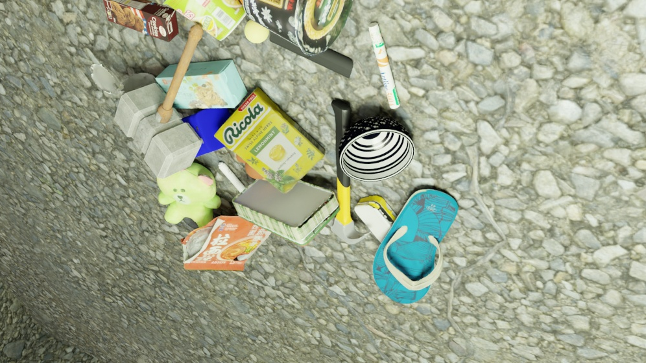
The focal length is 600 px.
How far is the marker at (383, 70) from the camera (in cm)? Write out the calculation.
Opposite edges: (372, 21), (395, 109)
Real size across the line of sight ≈ 13.6 cm
Apparent size = √((395 − 372)² + (109 − 21)²) = 91 px
Depth = focal length × real size / apparent size = 600 × 13.6 / 91 = 89.7 cm
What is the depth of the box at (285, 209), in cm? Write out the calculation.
Opposite edges: (246, 188), (328, 223)
Real size across the line of sight ≈ 17.2 cm
Apparent size = √((328 − 246)² + (223 − 188)²) = 89 px
Depth = focal length × real size / apparent size = 600 × 17.2 / 89 = 116.0 cm
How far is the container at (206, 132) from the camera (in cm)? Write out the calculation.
Opposite edges: (189, 125), (231, 109)
Real size across the line of sight ≈ 8.7 cm
Apparent size = √((231 − 189)² + (125 − 109)²) = 45 px
Depth = focal length × real size / apparent size = 600 × 8.7 / 45 = 116.0 cm
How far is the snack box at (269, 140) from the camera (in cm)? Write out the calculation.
Opposite edges: (234, 111), (304, 175)
Real size across the line of sight ≈ 17.7 cm
Apparent size = √((304 − 234)² + (175 − 111)²) = 95 px
Depth = focal length × real size / apparent size = 600 × 17.7 / 95 = 111.8 cm
